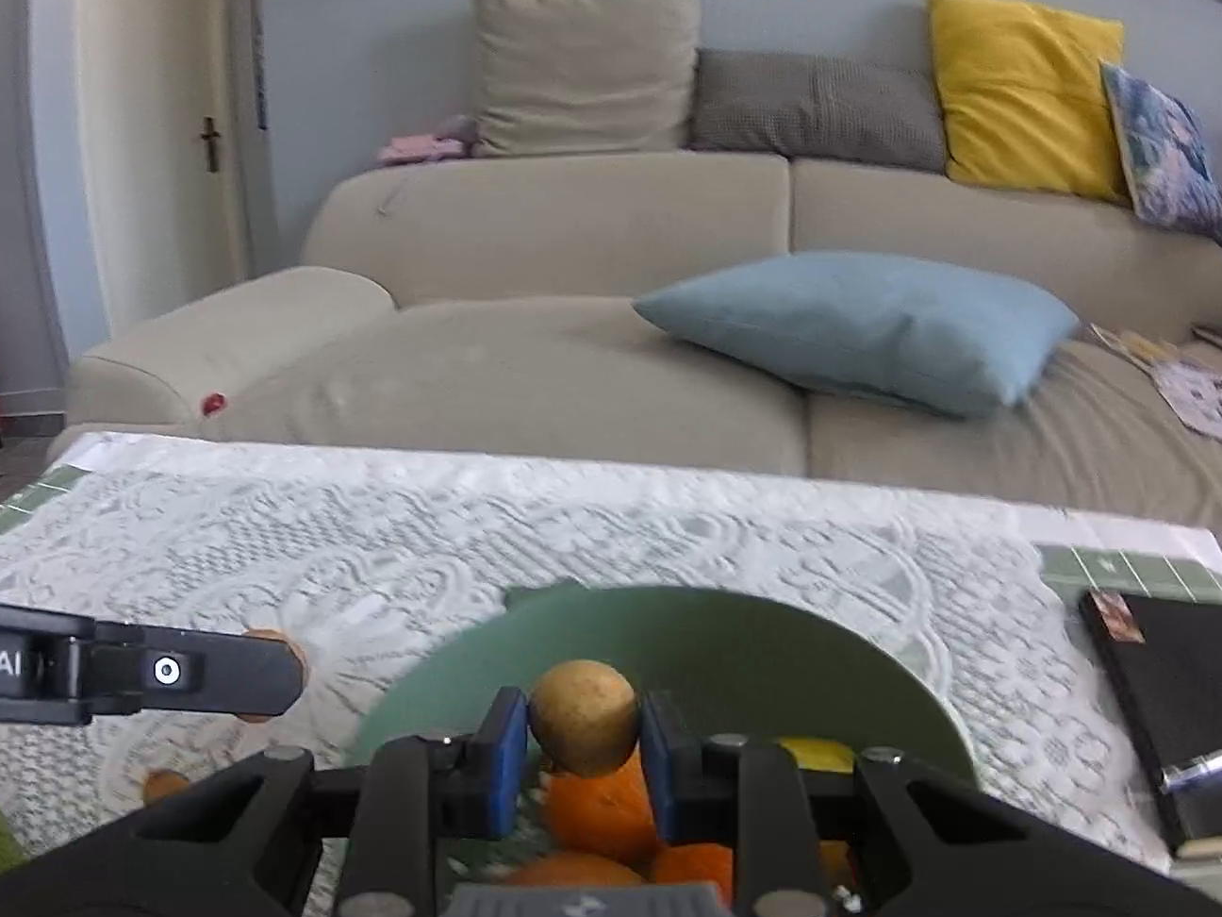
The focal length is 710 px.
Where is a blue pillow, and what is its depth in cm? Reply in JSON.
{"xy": [954, 340], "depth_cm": 58.4}
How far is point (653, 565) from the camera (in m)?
0.446
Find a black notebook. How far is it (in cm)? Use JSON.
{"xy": [1153, 646], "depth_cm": 31.7}
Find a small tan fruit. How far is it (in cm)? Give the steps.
Position in the image: (583, 702)
Edges: (585, 660), (585, 776)
Size in the image = 776 - 660 = 116 px
Physical size: about 2.4 cm
Distance from the camera = focal length * physical size / size in the image = 710 * 2.4 / 116 = 14.7 cm
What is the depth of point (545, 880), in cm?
19.4
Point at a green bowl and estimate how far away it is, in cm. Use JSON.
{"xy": [745, 663], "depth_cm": 26.9}
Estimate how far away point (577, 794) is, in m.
0.220
